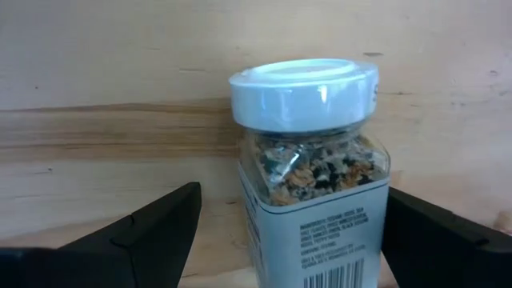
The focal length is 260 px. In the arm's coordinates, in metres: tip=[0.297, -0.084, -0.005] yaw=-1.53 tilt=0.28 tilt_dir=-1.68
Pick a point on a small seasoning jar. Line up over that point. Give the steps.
Small seasoning jar: at (312, 172)
Going straight down, the gripper lands at: (282, 191)
Offset right in the image ≈ -0.004 m
Offset up in the image ≈ 0.025 m
Image right, in the arm's axes = (cos(yaw), sin(yaw)) = (cos(-1.53), sin(-1.53)) = (0.041, -0.999)
Image up, in the arm's axes = (-sin(yaw), cos(yaw)) = (0.999, 0.041)
Move = offset right × image right + offset up × image up = -0.004 × (0.041, -0.999) + 0.025 × (0.999, 0.041) = (0.025, 0.005) m
Goal = tip + move = (0.297, -0.084) + (0.025, 0.005) = (0.322, -0.079) m
Distance to move = √(0.025² + 0.005²) = 0.025 m
Lined up already (within 0.02 m)? 0.025 ≥ 0.02, so no
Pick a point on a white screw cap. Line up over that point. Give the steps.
White screw cap: at (304, 92)
Going straight down, the gripper lands at: (282, 191)
Offset right in the image ≈ -0.008 m, after correcting for the viewing angle (in raw pixels, the point is right of the landing spot)
Offset up in the image ≈ 0.047 m
Image right, in the arm's axes = (cos(yaw), sin(yaw)) = (cos(-1.53), sin(-1.53)) = (0.041, -0.999)
Image up, in the arm's axes = (-sin(yaw), cos(yaw)) = (0.999, 0.041)
Move = offset right × image right + offset up × image up = -0.008 × (0.041, -0.999) + 0.047 × (0.999, 0.041) = (0.047, 0.010) m
Goal = tip + move = (0.297, -0.084) + (0.047, 0.010) = (0.344, -0.074) m
Distance to move = √(0.047² + 0.010²) = 0.048 m
Lined up already (within 0.02 m)? 0.048 ≥ 0.02, so no
